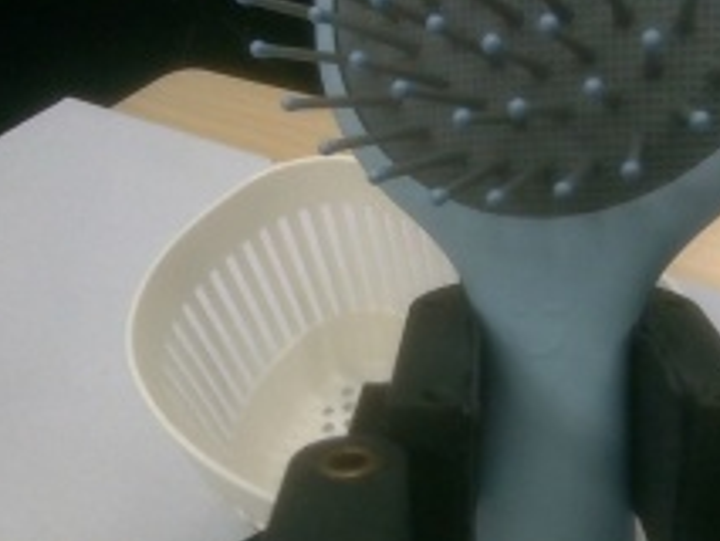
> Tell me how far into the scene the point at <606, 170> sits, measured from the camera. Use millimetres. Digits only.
81
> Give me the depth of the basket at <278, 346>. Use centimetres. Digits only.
28.7
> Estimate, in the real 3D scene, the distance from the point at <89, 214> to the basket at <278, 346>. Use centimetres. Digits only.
21.9
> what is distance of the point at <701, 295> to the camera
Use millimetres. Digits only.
315
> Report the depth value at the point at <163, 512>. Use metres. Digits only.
0.293
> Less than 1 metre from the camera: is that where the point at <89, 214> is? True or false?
True.
